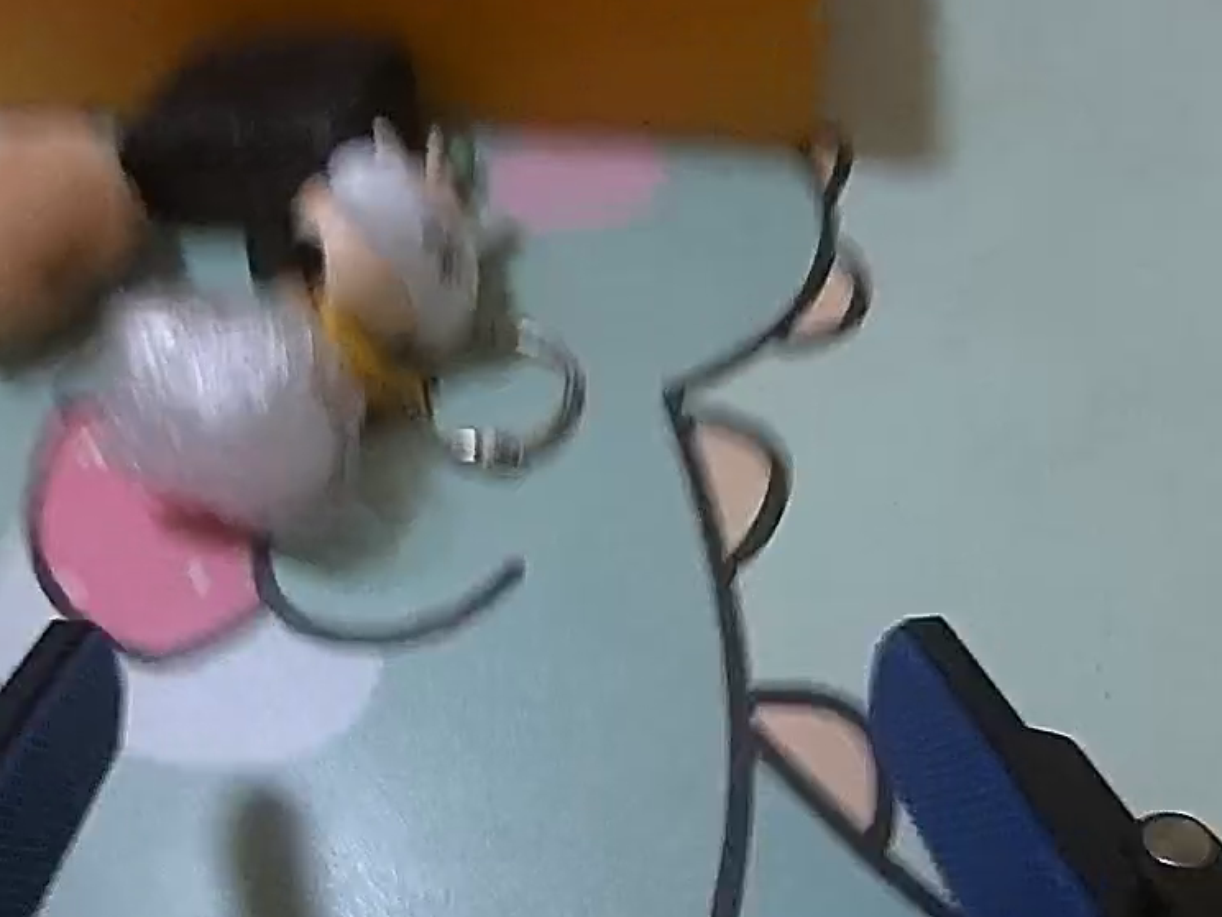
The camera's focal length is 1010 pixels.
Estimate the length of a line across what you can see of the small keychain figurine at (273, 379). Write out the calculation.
Real size ≈ 6.8 cm
Edges: (136, 477), (479, 234)
Size in the image = √((479 − 136)² + (477 − 234)²) = 420 px
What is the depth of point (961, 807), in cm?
8.2
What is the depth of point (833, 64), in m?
0.22
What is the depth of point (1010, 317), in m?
0.16
